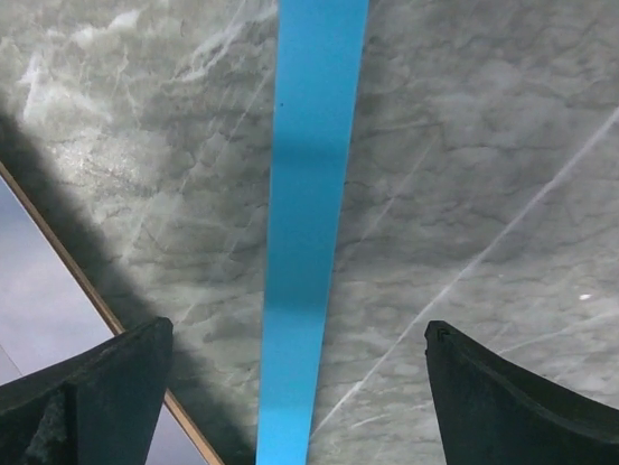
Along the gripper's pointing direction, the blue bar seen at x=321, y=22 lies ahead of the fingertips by 3.2 cm.
